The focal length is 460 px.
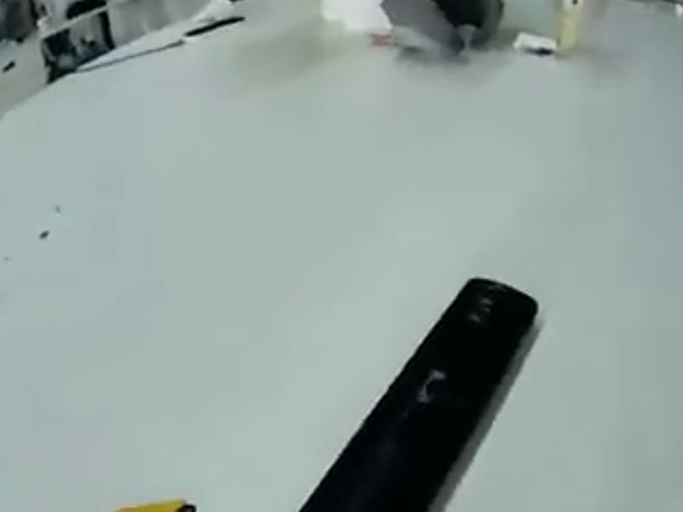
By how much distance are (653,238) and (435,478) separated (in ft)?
0.678

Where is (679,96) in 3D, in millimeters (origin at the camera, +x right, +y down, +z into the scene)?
(398, -210, 423)

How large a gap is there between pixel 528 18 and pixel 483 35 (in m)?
0.085

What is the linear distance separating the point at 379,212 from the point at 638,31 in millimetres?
807

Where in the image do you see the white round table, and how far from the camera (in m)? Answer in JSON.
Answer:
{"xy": [165, 225], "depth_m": 0.296}

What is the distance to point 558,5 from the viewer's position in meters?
0.479

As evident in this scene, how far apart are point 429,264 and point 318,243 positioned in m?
0.065

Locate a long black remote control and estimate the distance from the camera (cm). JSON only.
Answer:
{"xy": [413, 433], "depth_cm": 15.7}

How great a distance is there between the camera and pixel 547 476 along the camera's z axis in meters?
0.145

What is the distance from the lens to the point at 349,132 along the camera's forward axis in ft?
1.191

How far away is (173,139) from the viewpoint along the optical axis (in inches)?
15.75

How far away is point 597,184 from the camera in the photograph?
0.932ft

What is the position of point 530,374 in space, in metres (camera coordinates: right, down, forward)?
(0.081, 0.052, 0.181)

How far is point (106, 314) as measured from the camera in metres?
0.241

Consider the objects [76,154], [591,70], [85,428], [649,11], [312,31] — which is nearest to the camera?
[85,428]

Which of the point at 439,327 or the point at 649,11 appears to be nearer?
the point at 439,327

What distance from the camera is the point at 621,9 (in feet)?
2.853

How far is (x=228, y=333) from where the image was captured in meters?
0.220

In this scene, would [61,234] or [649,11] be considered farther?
[649,11]
